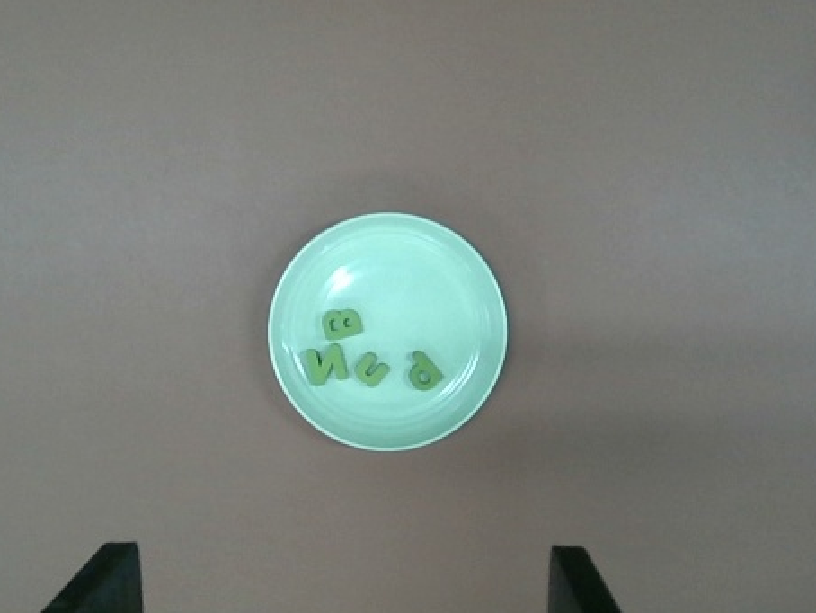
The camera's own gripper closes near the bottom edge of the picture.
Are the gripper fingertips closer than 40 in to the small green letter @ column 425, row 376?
Yes.
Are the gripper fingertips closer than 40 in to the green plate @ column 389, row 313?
Yes.
